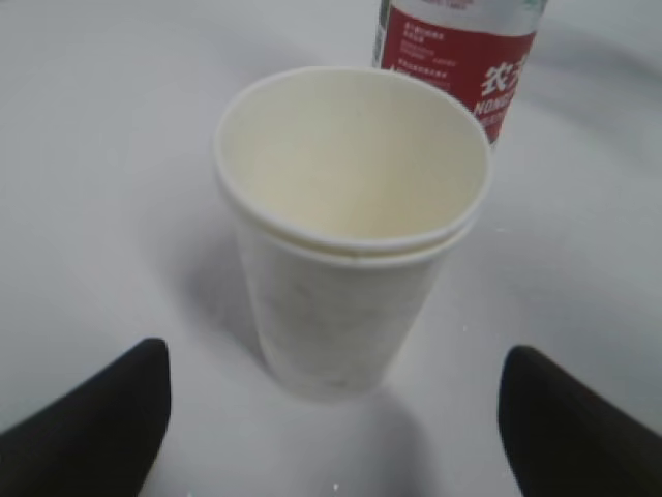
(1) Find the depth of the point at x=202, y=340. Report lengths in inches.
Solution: 6.9 in
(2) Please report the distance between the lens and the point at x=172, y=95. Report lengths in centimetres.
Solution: 29.0 cm
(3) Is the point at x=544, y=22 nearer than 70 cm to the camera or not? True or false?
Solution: True
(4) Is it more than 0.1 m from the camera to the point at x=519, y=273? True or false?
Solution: True
